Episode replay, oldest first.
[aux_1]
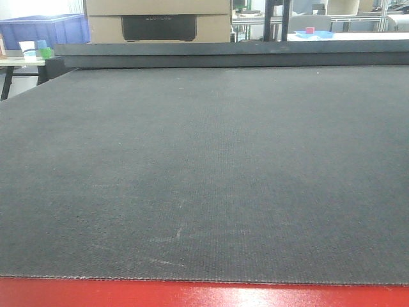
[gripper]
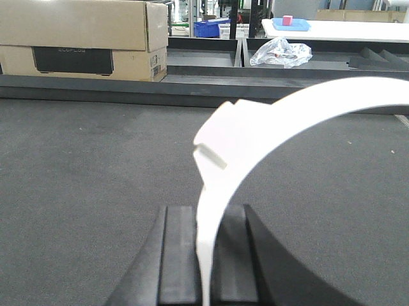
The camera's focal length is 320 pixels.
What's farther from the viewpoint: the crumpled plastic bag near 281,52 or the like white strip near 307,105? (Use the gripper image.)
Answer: That would be the crumpled plastic bag.
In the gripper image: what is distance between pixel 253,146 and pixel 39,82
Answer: Looks like 103.0 cm.
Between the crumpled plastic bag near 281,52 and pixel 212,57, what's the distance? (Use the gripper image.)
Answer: It comes to 38.7 cm.
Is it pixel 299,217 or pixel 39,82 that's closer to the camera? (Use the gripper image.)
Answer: Pixel 299,217 is the nearer one.
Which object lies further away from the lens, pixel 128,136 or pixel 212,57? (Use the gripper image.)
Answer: Pixel 212,57 is the more distant one.
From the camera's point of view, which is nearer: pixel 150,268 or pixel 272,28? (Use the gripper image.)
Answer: Going with pixel 150,268.
